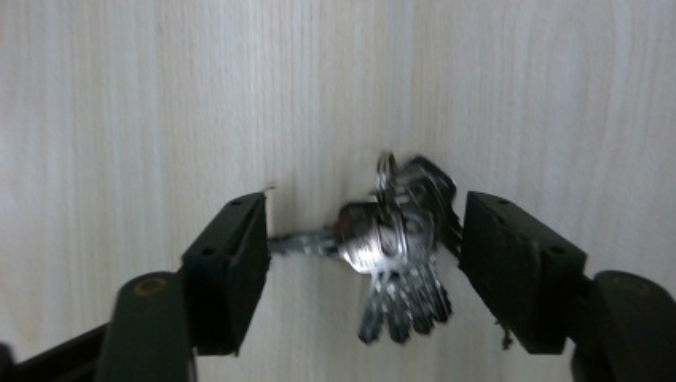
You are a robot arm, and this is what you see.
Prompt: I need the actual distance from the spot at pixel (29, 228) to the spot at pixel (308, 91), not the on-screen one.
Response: 109 millimeters

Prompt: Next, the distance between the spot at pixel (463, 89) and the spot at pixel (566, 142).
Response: 38 millimeters

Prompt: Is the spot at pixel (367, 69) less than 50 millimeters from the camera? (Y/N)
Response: N

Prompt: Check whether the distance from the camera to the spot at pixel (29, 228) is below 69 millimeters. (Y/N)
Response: N

